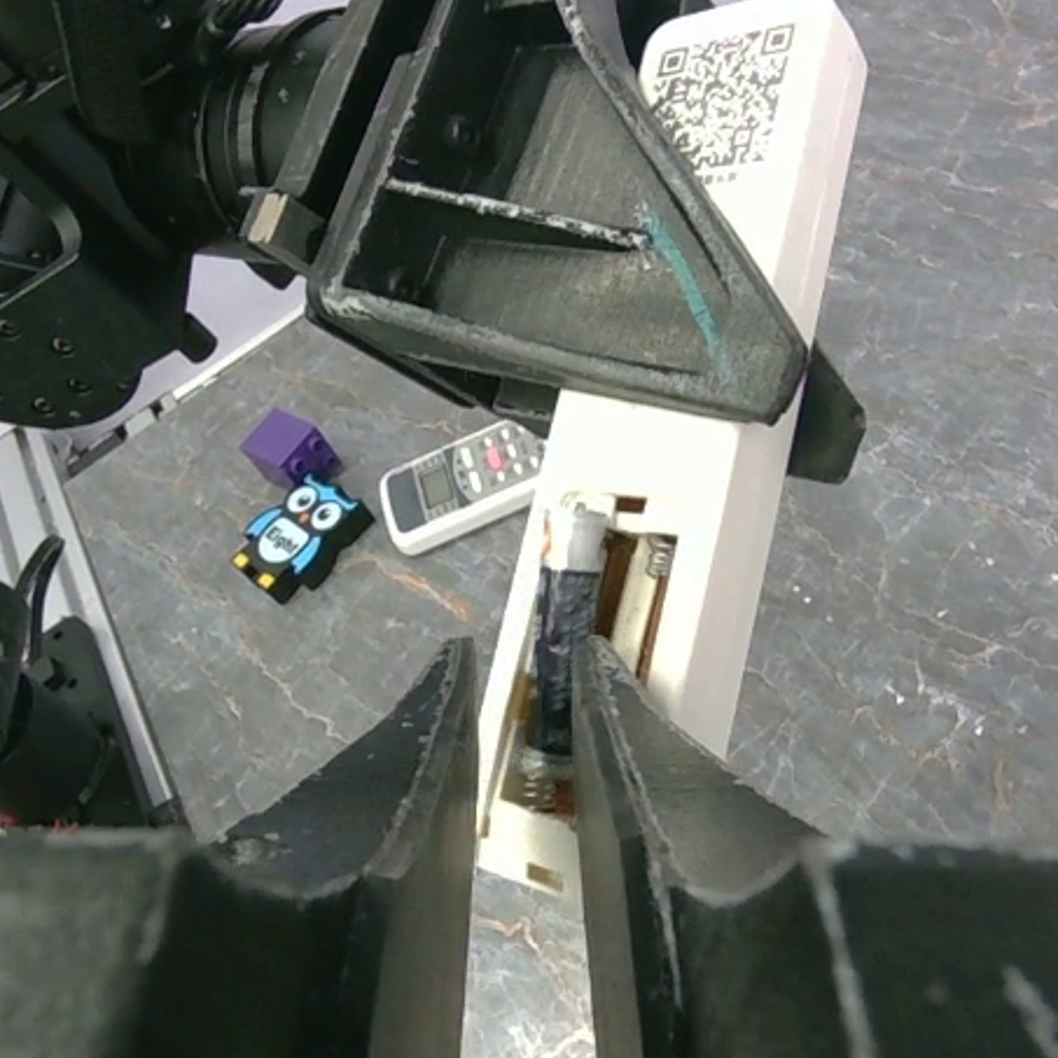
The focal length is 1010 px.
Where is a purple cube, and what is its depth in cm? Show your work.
Position in the image: (290, 456)
Endpoints: (259, 426), (323, 480)
Size in pixels = sqrt((323 - 259)^2 + (480 - 426)^2) = 84 px
Real size ≈ 4.9 cm
Depth = focal length * real size / size in pixels = 1010 * 4.9 / 84 = 58.9 cm
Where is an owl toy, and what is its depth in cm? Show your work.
Position in the image: (311, 526)
Endpoints: (259, 585), (338, 489)
Size in pixels = sqrt((338 - 259)^2 + (585 - 489)^2) = 124 px
Real size ≈ 6.6 cm
Depth = focal length * real size / size in pixels = 1010 * 6.6 / 124 = 53.8 cm
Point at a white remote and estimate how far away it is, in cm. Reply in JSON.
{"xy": [463, 486], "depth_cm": 52.6}
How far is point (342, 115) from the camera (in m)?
0.182
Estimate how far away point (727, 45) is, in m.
0.168
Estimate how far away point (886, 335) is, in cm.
51.7
